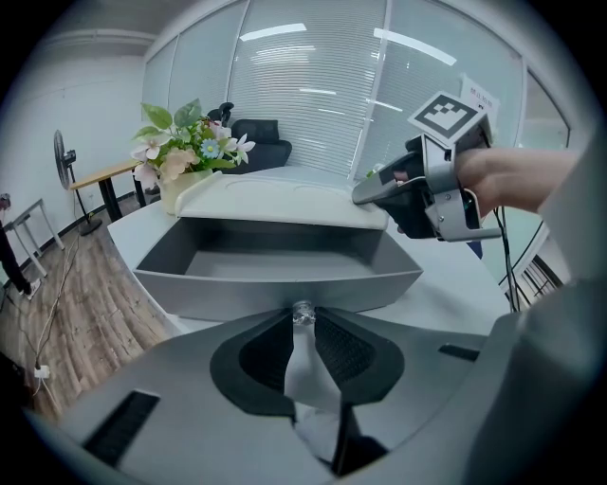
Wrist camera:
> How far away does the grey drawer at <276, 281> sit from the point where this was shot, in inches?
3.9 in
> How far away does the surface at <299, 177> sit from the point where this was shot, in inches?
24.6 in
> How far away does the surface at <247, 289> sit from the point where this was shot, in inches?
3.9 in
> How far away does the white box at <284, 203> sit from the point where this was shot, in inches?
6.5 in
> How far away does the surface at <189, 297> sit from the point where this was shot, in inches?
3.8 in
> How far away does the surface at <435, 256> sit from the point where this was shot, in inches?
10.1 in
